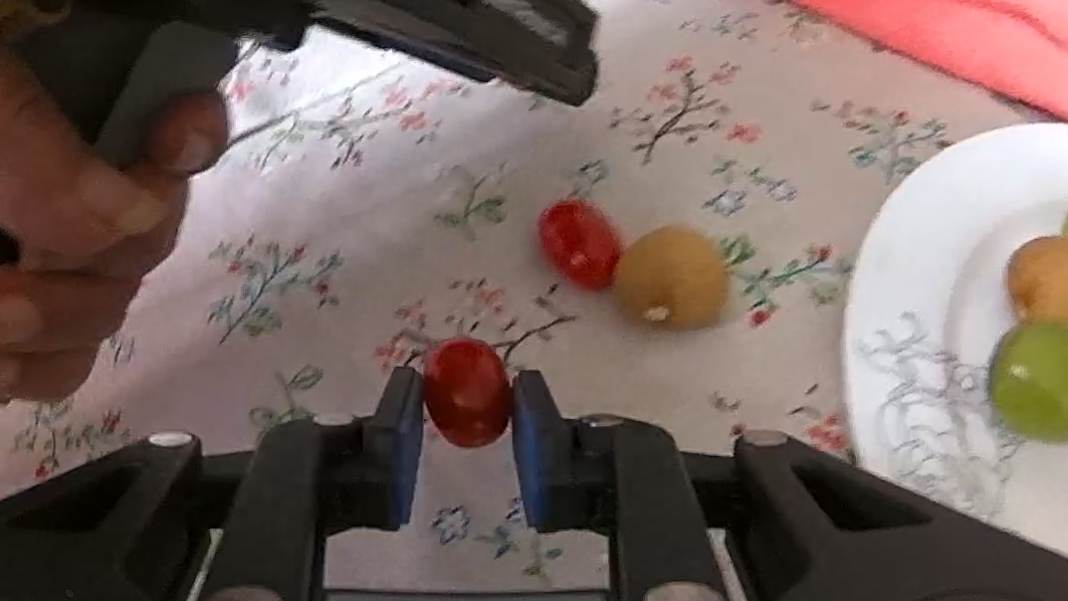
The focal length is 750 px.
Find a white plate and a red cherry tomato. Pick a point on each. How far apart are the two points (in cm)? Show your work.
White plate: pixel (925, 259), depth ≈ 18.1 cm
Red cherry tomato: pixel (468, 390), depth ≈ 12.8 cm
Gap in the image plane ≈ 13.1 cm
Depth gap = 18.1 - 12.8 = 5.3 cm
Distance = sqrt(gap in the image plane^2 + depth gap^2) = sqrt(13.1^2 + 5.3^2) = 14.1 cm
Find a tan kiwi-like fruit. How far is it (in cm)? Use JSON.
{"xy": [671, 279], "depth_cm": 18.5}
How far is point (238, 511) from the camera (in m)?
0.071
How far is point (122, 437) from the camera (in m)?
0.205
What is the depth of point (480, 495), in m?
0.175
